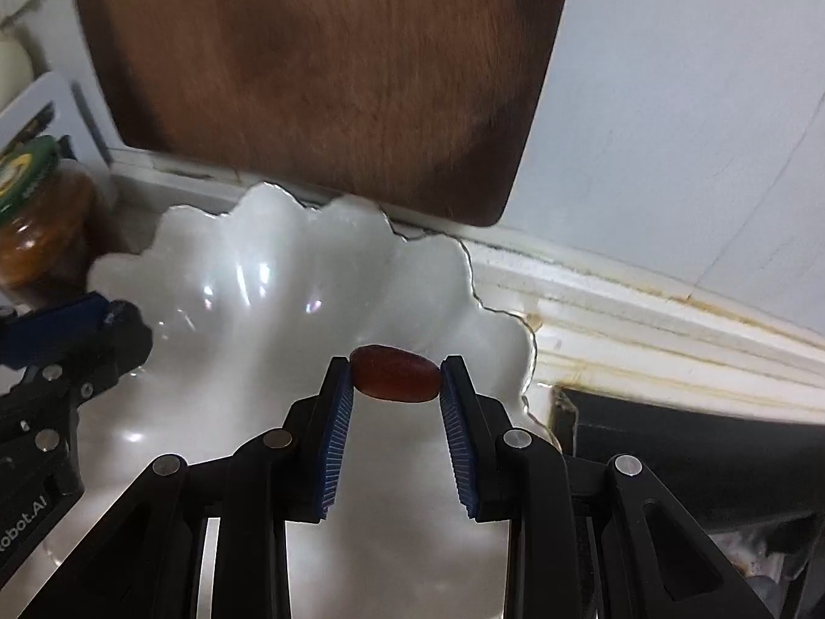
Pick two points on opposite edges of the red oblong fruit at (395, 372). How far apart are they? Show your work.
True span ~ 1.7 cm
Endpoints: (391, 401), (399, 349)
Span in pixels = sqrt((399 - 391)**2 + (401 - 349)**2) = 53 px
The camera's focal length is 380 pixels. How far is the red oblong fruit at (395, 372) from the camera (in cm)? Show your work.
Distance from the camera = focal length * true span / span in pixels = 380 * 1.7 / 53 = 12.2 cm
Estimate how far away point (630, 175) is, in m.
0.162
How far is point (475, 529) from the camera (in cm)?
14.5
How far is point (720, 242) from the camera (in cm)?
16.5
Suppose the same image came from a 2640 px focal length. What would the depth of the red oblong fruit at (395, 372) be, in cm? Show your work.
Distance from the camera = focal length * true span / span in pixels = 2640 * 1.7 / 53 = 84.7 cm
